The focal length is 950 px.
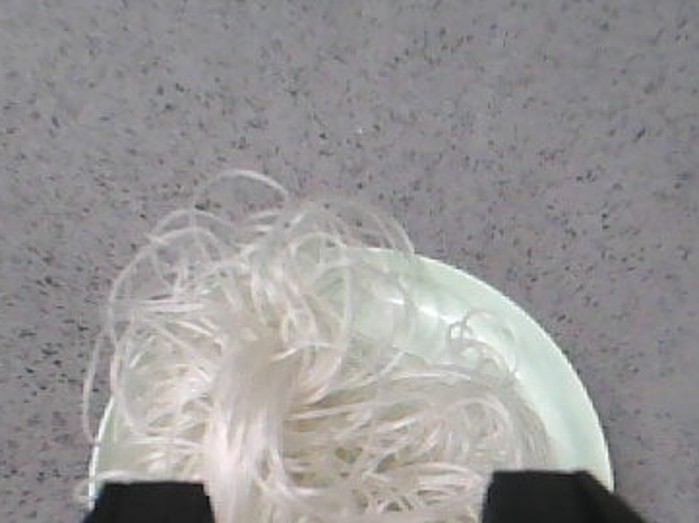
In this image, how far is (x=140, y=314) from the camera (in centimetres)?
38.1

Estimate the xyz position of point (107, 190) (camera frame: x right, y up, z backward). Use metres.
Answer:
(-0.106, 0.031, -0.418)

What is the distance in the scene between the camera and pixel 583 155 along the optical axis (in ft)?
1.403

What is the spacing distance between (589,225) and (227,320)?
175 millimetres

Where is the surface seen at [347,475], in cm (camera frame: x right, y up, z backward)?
(-0.1, -6.3, -27.9)

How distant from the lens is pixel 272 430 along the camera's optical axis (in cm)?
27.7

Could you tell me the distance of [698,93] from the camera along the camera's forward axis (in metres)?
0.445

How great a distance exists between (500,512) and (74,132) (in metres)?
0.370

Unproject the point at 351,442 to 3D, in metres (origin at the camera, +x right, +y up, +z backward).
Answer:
(0.001, -0.054, -0.281)

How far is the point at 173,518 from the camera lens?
0.331 ft

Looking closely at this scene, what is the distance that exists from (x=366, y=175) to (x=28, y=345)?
0.525 ft

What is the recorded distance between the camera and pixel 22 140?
432 millimetres

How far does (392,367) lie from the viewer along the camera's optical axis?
1.007 feet

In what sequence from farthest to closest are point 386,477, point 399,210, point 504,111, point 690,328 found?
point 504,111 > point 399,210 > point 690,328 > point 386,477

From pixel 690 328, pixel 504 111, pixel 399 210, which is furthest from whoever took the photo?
pixel 504 111

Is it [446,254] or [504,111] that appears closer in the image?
[446,254]

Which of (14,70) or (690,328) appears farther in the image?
(14,70)

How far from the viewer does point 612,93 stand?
1.462ft

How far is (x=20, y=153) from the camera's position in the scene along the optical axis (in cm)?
42.8

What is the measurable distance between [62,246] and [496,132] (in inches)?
7.77

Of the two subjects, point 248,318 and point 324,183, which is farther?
point 324,183

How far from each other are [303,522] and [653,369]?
17.0cm

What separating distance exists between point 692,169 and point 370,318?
17.0cm
